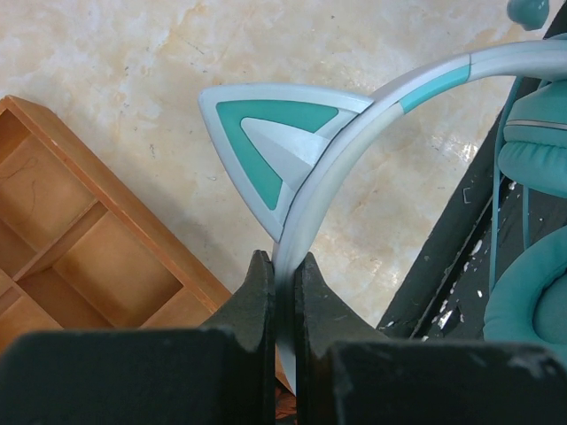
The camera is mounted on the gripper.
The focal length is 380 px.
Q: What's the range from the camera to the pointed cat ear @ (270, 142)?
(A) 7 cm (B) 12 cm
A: B
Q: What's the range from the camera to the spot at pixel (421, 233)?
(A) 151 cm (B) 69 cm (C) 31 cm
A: C
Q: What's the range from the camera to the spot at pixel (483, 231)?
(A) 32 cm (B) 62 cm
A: A
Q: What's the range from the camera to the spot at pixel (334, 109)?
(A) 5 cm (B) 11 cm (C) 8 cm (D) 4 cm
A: B
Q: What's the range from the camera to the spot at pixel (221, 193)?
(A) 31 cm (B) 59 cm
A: A
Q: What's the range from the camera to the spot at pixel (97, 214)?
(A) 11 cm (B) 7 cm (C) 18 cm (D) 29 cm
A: D
